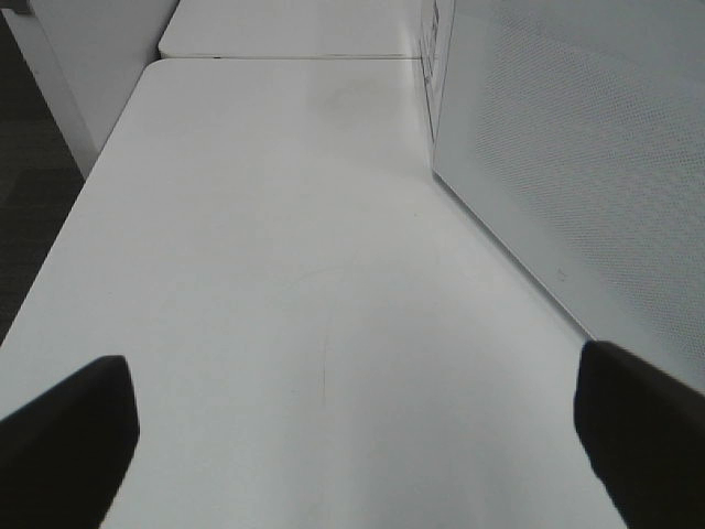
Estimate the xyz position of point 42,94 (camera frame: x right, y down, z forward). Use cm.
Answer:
(-29.8, -14.2, 53.1)

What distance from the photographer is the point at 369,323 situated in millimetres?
435

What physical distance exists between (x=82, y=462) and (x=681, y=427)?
10.2cm

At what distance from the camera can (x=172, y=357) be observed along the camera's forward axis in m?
0.414

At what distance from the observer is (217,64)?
70.8cm

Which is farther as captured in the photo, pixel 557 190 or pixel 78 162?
pixel 78 162

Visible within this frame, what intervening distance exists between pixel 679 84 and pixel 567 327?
0.702 feet

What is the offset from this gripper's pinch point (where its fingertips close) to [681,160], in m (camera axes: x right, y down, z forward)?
(0.176, -0.074, 0.171)

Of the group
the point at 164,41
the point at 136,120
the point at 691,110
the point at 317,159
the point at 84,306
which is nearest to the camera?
the point at 691,110

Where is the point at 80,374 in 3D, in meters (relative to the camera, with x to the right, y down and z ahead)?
(-0.052, 0.026, 0.107)

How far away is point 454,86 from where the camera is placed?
46.5 centimetres

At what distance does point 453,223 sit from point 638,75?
0.765 feet

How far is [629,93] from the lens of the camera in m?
0.308

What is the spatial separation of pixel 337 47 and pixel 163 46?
234 millimetres

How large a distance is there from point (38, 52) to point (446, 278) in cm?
42.0

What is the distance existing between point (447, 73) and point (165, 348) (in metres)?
0.322

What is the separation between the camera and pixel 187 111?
0.637 meters

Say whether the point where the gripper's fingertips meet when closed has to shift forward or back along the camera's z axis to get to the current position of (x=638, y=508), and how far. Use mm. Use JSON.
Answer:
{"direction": "back", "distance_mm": 22}

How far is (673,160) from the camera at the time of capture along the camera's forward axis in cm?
29.6

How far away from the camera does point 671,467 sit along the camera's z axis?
8.9 centimetres

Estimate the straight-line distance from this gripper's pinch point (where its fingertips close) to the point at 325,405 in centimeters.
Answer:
28.1

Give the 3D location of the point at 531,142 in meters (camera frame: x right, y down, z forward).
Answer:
(0.132, -0.071, 0.398)

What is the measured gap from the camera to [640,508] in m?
0.099

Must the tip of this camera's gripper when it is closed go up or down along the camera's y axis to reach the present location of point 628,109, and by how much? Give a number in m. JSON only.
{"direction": "up", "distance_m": 0.106}

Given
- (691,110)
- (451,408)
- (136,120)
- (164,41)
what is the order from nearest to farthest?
(691,110) < (451,408) < (136,120) < (164,41)

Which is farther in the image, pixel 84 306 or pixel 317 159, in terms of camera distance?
pixel 317 159

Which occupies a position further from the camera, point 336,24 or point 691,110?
point 336,24
